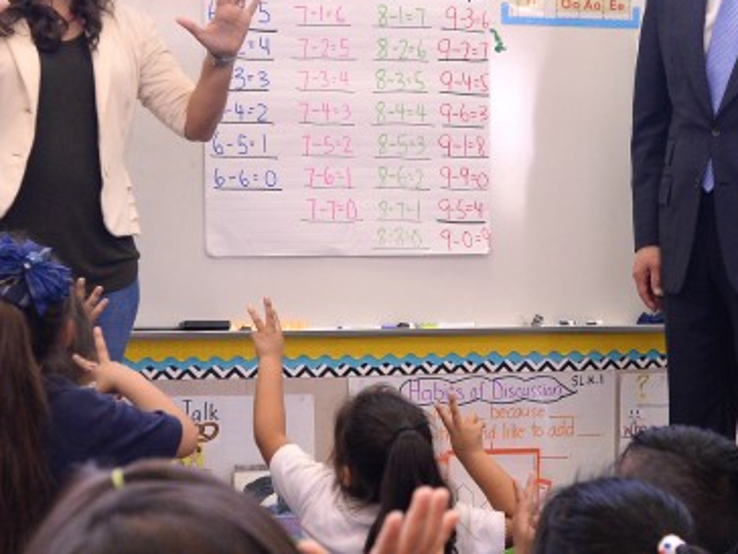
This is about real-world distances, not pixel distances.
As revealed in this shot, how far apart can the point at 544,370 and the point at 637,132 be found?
2.40 ft

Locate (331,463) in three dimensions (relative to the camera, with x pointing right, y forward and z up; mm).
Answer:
(-65, 2472, -325)

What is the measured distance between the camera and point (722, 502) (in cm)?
206

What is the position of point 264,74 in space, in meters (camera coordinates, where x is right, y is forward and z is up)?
(-0.27, 3.71, 0.52)

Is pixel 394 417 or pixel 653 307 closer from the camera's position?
pixel 394 417

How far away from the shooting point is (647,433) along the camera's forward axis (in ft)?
7.13

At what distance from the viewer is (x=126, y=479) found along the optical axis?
0.95 m

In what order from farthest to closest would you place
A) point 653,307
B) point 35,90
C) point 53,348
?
1. point 653,307
2. point 35,90
3. point 53,348

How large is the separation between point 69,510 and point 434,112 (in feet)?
9.78

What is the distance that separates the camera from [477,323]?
3.84 metres

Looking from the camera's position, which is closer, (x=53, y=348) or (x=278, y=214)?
(x=53, y=348)

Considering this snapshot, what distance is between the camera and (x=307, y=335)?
3732mm

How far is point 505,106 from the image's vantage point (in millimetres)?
3858

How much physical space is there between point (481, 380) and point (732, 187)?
0.92 meters

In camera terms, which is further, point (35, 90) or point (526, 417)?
point (526, 417)

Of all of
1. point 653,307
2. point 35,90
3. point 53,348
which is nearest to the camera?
point 53,348

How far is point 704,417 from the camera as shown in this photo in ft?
11.3

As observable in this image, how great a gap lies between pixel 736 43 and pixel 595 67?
621mm

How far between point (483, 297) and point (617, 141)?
58 centimetres

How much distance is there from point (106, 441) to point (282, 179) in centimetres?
185

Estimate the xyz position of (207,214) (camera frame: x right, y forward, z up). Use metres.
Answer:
(-0.41, 3.70, 0.16)

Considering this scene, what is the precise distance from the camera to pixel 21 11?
2994mm

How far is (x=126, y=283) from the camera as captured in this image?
10.2 ft
